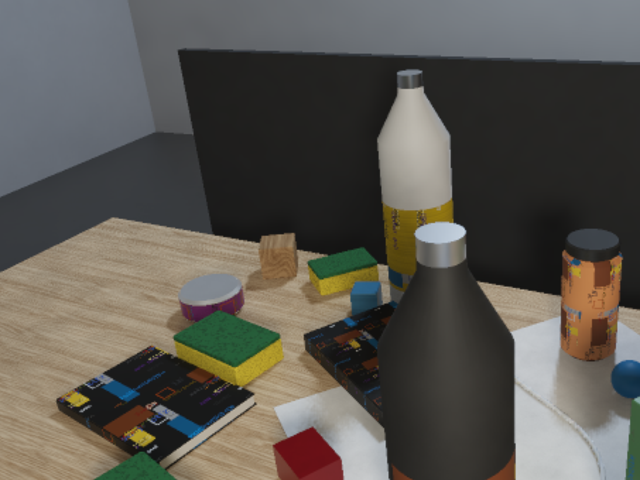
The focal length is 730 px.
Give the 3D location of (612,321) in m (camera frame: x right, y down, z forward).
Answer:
(0.325, 0.091, 0.778)

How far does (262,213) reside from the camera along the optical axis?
5.041 feet

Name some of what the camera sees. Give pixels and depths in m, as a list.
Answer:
- block (365, 297): 0.940 m
- ball (630, 379): 0.713 m
- jar (589, 294): 0.760 m

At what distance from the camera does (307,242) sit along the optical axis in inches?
59.03

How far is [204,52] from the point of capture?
1445 mm

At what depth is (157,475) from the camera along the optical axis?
67.8cm

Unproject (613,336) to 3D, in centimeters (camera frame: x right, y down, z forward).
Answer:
(33.2, 11.0, 79.0)

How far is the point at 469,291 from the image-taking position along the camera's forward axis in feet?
1.393

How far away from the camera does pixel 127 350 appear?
95.2 centimetres

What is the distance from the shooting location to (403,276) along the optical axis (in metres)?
0.911

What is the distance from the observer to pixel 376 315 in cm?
91.0
